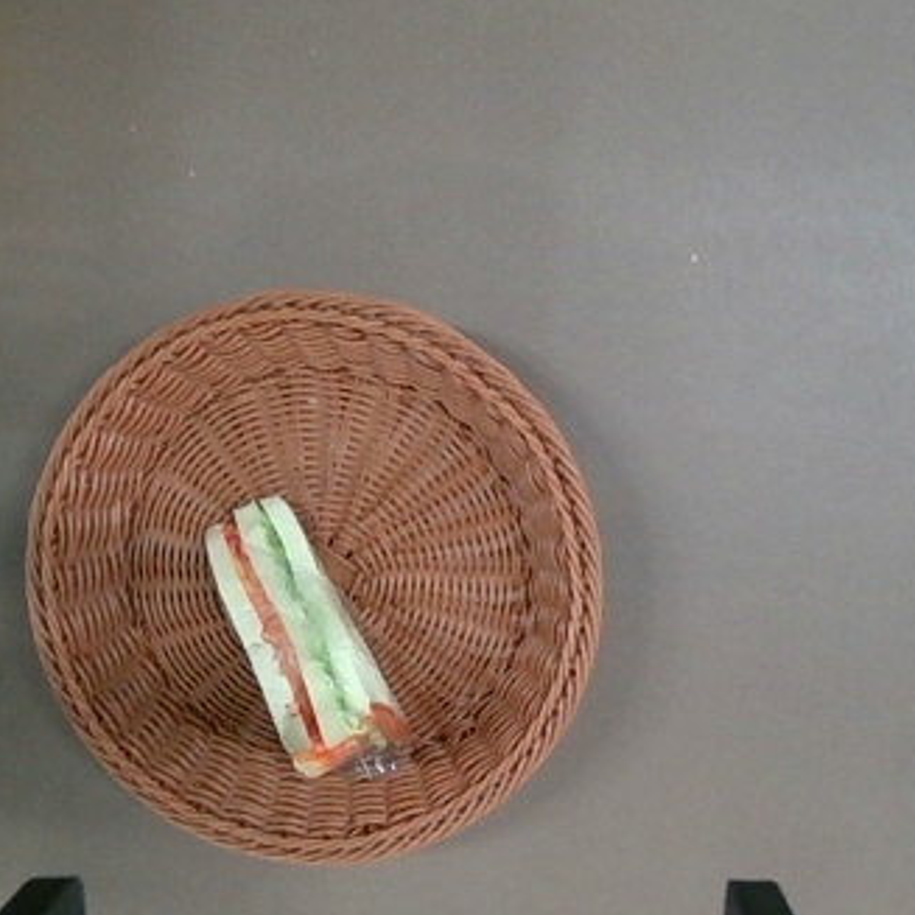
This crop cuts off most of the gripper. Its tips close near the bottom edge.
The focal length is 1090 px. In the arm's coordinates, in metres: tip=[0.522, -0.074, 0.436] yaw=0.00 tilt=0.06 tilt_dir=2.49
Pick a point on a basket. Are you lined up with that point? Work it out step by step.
Basket: at (435, 485)
Spot straight below the gripper: (508, 546)
Gap right in the image ~ -0.039 m
Gap up in the image ~ 0.033 m
Image right, in the arm's axes = (cos(yaw), sin(yaw)) = (cos(0.00), sin(0.00)) = (1.000, 0.000)
Image up, in the arm's axes = (-sin(yaw), cos(yaw)) = (0.000, 1.000)
Move = gap right * image right + gap up * image up = -0.039 * (1.000, 0.000) + 0.033 * (0.000, 1.000) = (-0.039, 0.033) m
Target = tip + move = (0.522, -0.074) + (-0.039, 0.033) = (0.483, -0.041) m
Length of the move = sqrt((-0.039)**2 + 0.033**2) = 0.051 m
Lined up (within 0.02 m)? 0.051 >= 0.02, so no
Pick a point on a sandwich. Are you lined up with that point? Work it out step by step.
Sandwich: at (339, 723)
Spot straight below the gripper: (508, 546)
Gap right in the image ~ -0.074 m
Gap up in the image ~ -0.068 m
Image right, in the arm's axes = (cos(yaw), sin(yaw)) = (cos(0.00), sin(0.00)) = (1.000, 0.000)
Image up, in the arm's axes = (-sin(yaw), cos(yaw)) = (0.000, 1.000)
Move = gap right * image right + gap up * image up = -0.074 * (1.000, 0.000) + (-0.068) * (0.000, 1.000) = (-0.074, -0.068) m
Target = tip + move = (0.522, -0.074) + (-0.074, -0.068) = (0.448, -0.142) m
Length of the move = sqrt((-0.074)**2 + (-0.068)**2) = 0.100 m
Lined up (within 0.02 m)? 0.100 >= 0.02, so no
